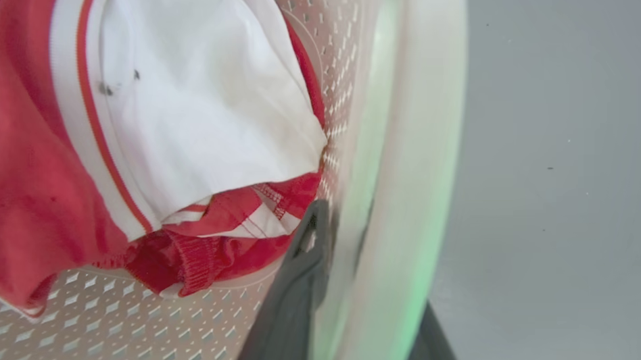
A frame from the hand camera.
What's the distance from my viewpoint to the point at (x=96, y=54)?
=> 5.7 inches
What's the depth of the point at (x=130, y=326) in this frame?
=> 7.2 inches
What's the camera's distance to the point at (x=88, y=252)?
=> 5.6 inches
